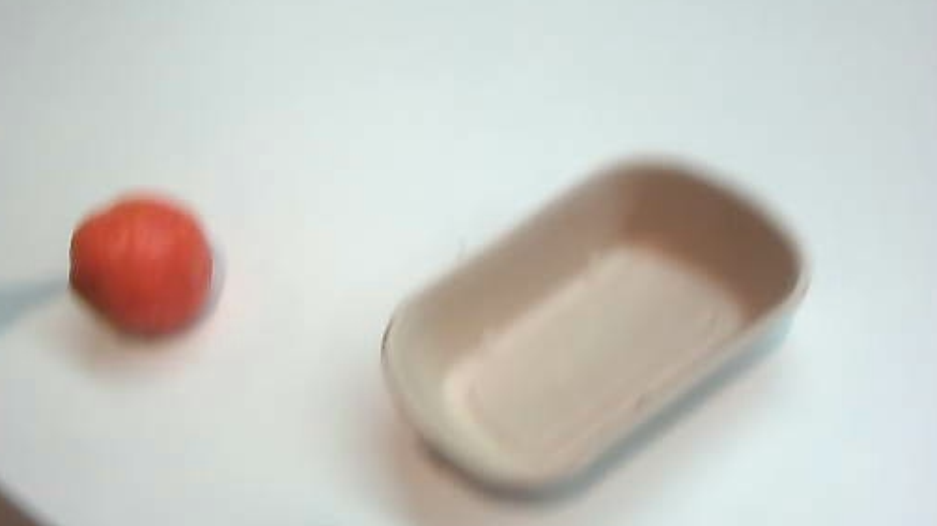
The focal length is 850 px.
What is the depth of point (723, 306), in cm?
40.7
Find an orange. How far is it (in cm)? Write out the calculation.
Position in the image: (142, 262)
Edge pixels: (71, 265), (211, 265)
Size in the image = 211 - 71 = 140 px
Physical size: about 7.0 cm
Distance from the camera = focal length * physical size / size in the image = 850 * 7.0 / 140 = 42.5 cm
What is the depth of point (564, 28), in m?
0.560
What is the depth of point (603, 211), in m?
0.426
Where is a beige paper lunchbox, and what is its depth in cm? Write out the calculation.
Position in the image: (652, 273)
Edge pixels: (425, 439), (746, 198)
Size in the image = sqrt((746 - 425)^2 + (439 - 198)^2) = 401 px
Physical size: about 18.7 cm
Distance from the camera = focal length * physical size / size in the image = 850 * 18.7 / 401 = 39.6 cm
